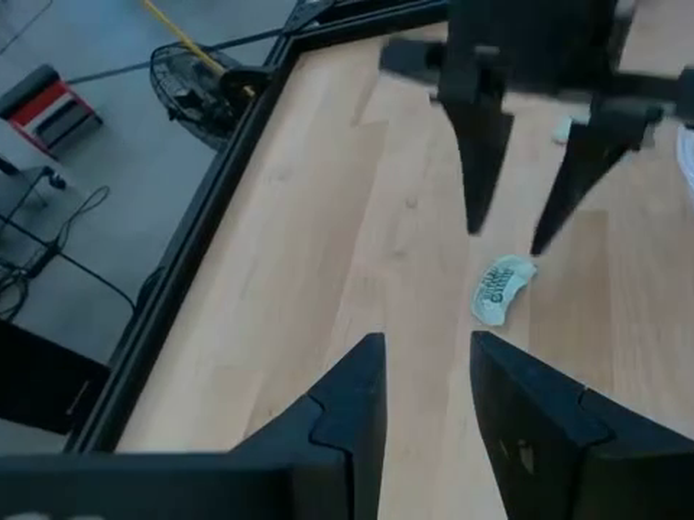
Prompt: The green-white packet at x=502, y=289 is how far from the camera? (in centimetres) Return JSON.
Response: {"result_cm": 31.0}

